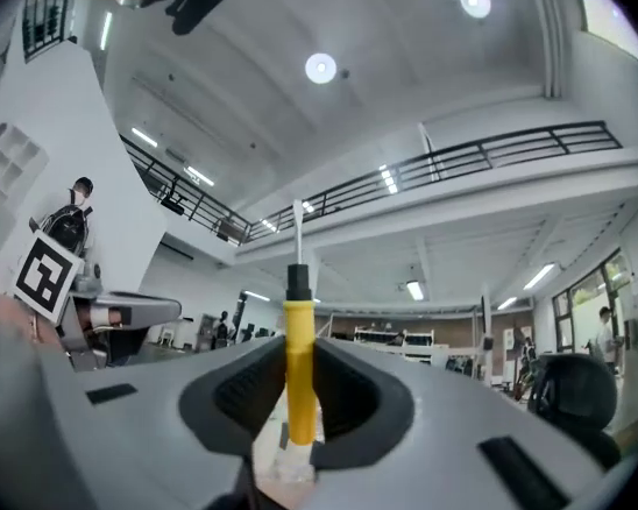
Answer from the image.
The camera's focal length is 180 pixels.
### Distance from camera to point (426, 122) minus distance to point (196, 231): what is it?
Approximately -0.65 m.

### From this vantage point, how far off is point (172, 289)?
It's about 3.54 m away.

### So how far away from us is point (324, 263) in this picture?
It's roughly 3.87 m from the lens.

